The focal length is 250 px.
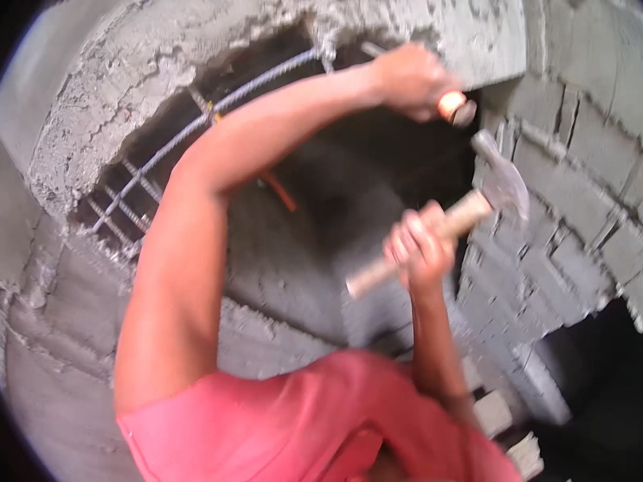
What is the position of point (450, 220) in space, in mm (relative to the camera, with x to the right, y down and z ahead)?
(154, -24, 266)

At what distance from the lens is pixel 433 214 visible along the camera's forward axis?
28.8cm

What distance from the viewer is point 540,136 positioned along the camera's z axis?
0.416m

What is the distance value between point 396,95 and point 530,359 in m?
1.878

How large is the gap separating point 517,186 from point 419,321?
0.767 ft

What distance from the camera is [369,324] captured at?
79.58 inches

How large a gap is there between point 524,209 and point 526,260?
36.33 inches

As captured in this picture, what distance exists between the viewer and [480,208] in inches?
9.20

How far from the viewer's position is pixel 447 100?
0.721ft

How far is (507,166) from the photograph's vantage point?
0.197 meters

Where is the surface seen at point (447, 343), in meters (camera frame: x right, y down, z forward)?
(0.189, 0.159, 0.316)

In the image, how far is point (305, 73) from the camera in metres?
0.297

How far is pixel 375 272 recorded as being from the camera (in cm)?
36.5

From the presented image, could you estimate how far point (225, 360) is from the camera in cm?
60.1

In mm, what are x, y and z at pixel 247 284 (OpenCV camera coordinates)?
(-326, 189, 1033)
